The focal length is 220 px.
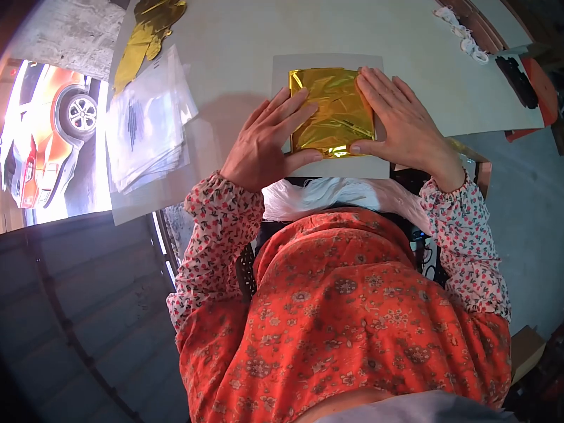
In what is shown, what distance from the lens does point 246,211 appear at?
0.264 metres

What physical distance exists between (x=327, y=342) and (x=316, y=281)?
0.290 feet

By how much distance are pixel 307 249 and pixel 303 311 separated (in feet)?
0.408

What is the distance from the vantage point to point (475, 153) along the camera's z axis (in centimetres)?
75.7

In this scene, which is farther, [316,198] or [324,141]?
[316,198]

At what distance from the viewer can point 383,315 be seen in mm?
207

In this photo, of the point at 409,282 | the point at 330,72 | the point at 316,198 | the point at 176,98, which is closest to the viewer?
the point at 409,282

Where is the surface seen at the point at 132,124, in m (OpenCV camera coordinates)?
(-0.314, -0.176, 0.342)

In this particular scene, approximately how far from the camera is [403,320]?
0.621 feet

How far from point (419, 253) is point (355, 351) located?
1.544ft

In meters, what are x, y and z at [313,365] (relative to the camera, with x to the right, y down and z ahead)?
(0.027, 0.153, 0.174)

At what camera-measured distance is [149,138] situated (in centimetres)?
33.3

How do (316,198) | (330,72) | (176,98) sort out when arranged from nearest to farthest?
(330,72)
(176,98)
(316,198)

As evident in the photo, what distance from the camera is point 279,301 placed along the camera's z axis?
25.3cm

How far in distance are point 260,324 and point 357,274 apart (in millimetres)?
137

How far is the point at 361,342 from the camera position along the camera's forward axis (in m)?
0.184

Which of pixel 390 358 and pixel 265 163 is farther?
pixel 265 163

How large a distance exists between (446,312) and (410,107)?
264mm

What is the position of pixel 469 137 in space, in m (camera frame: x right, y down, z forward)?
(1.094, -0.442, 0.863)

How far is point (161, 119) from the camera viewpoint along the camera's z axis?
12.74 inches

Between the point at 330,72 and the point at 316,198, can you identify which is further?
the point at 316,198

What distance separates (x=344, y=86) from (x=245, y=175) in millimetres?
187

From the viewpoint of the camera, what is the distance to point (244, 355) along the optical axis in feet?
0.659
